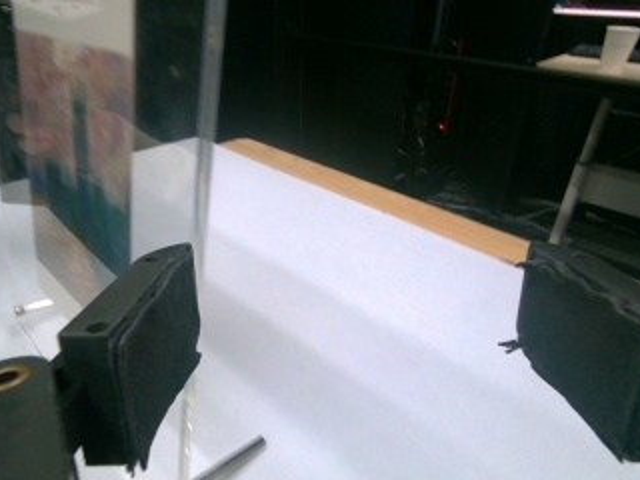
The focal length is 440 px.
Let me know whether point (99, 369) is farther from the camera than 0.031 m. Yes or no? Yes.
Please tell me the depth of point (291, 45) as seen from the camera. Give it in m. Leave out the unit. 1.497
which is nearer, point (383, 193) or point (365, 69) point (383, 193)
So how far is point (219, 175) from point (291, 45) (m)? Leave out the unit. 1.057
